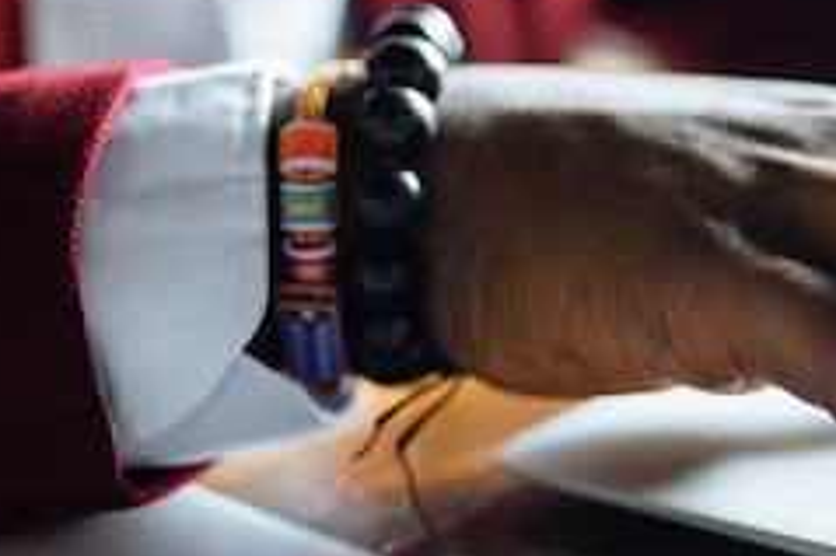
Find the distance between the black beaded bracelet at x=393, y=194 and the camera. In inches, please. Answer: approximately 30.0 in
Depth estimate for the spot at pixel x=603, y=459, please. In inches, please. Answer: approximately 30.3 in
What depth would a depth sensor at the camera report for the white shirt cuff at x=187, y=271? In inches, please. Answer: approximately 29.9 in
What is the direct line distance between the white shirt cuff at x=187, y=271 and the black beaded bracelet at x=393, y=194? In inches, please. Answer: approximately 1.9 in
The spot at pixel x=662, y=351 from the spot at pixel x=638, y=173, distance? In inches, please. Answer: approximately 1.6 in
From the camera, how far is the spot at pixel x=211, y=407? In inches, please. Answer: approximately 30.1 in
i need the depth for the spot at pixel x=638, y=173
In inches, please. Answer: approximately 29.7 in
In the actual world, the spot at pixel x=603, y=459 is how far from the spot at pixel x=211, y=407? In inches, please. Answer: approximately 3.5 in
